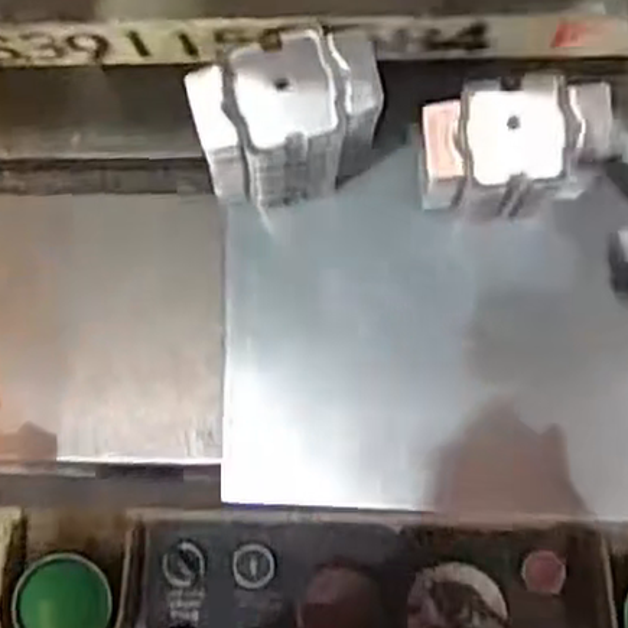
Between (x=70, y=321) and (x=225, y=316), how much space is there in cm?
9.8

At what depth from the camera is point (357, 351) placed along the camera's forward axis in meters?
0.617

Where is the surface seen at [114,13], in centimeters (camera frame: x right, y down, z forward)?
(-10.2, -15.2, 50.6)

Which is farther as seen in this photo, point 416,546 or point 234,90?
point 416,546

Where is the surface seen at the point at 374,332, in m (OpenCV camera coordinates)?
(0.037, 0.012, 0.617)

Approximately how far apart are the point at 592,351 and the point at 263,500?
0.704ft

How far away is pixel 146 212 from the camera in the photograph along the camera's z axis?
0.615m

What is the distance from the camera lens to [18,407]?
60.6cm

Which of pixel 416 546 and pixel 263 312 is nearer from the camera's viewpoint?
pixel 263 312

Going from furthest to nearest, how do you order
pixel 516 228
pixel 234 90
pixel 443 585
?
pixel 443 585 > pixel 516 228 > pixel 234 90

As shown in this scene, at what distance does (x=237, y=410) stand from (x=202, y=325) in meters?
0.057

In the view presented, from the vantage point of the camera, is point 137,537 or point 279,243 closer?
point 279,243

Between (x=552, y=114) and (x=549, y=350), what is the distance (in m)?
0.150

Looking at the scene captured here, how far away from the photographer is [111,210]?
2.015 ft

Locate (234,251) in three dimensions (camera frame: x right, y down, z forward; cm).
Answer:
(-4.9, -3.8, 61.5)

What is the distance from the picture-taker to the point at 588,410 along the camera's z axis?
23.82 inches

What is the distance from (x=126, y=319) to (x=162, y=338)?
2.6cm

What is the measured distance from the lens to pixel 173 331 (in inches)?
24.20

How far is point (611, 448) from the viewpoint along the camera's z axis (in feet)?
1.980

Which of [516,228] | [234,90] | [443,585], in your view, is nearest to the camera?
[234,90]

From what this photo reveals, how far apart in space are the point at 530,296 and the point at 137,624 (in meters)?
0.363

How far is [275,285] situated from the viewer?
0.617m

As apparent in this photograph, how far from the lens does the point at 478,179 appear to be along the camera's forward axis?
0.531 m
